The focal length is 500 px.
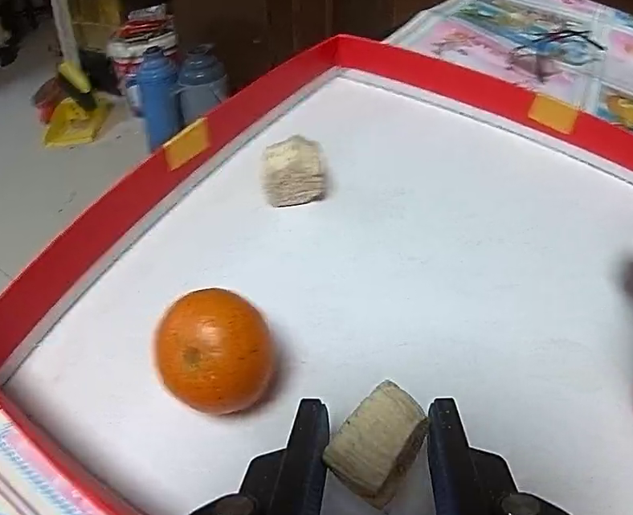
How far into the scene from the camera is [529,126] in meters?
0.248

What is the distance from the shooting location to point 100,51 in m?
1.733

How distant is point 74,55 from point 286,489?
207.1 cm

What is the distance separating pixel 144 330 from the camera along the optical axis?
6.42 inches

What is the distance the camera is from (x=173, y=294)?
0.174 meters

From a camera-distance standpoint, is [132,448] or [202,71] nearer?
[132,448]

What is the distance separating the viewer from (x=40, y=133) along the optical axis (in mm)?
1798

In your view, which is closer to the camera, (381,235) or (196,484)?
(196,484)

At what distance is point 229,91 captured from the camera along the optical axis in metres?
1.481

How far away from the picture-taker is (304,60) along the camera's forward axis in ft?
0.845

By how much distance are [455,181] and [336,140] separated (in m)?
0.062

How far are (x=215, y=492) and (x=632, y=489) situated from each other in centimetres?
12.8

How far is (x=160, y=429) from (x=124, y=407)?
0.015m

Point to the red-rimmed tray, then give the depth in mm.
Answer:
[60,263], 160 mm

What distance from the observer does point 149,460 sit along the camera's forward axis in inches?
5.19

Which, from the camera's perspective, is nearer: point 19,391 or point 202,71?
point 19,391

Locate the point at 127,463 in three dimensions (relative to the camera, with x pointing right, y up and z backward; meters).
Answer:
(-0.058, -0.060, -0.131)

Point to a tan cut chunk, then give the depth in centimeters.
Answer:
[377,452], 10.2 centimeters

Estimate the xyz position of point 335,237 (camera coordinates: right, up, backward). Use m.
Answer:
(0.007, 0.008, -0.193)
